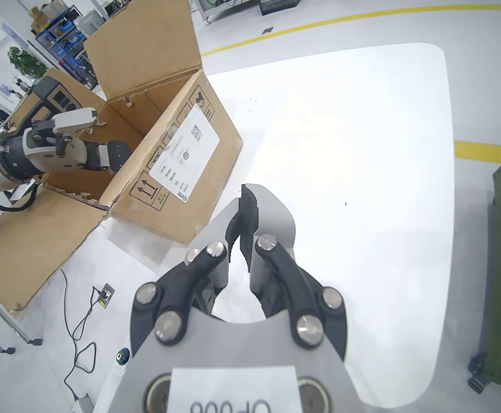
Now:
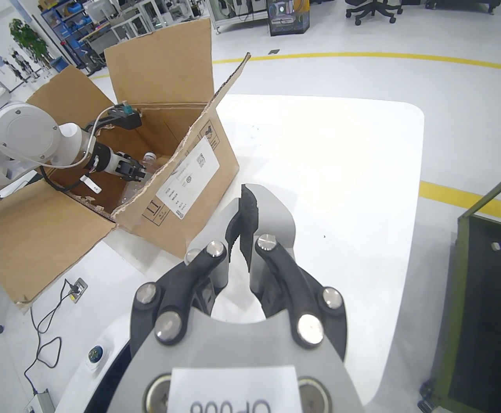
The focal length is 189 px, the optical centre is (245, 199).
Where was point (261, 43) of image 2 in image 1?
[253, 24]
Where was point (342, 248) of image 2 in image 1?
[371, 213]
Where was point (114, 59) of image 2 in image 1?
[94, 50]
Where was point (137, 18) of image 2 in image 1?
hidden
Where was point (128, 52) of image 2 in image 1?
[105, 37]
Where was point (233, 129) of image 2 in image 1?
[231, 107]
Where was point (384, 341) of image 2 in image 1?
[437, 316]
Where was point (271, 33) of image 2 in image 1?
[262, 12]
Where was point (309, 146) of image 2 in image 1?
[317, 107]
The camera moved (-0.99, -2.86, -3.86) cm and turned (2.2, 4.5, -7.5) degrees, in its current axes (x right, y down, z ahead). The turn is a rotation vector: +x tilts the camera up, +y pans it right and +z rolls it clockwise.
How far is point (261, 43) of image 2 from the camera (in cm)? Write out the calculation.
Match in image 1: (253, 24)
Lens distortion: too large to triangulate
Depth by eye ≈ 236.6 cm
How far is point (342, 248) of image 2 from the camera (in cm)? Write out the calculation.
Match in image 1: (371, 213)
Lens distortion: too large to triangulate
Depth by eye ≈ 29.3 cm
